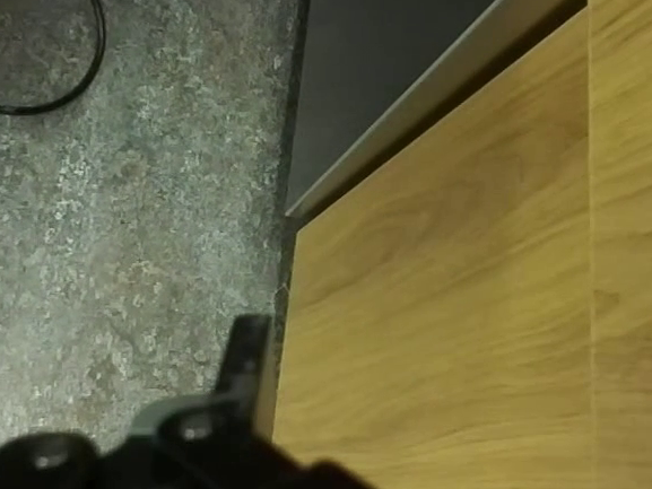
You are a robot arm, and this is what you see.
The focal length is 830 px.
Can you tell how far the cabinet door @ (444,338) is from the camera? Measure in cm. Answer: Estimated at 51.8 centimeters.
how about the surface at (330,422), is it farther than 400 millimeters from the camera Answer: Yep
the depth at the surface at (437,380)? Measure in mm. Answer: Maybe 518 millimeters.
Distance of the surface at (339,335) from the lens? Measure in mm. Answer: Close to 690 millimeters.
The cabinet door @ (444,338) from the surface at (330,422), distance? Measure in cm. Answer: Somewhere around 18.9 centimeters.
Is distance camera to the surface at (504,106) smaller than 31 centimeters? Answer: Nope
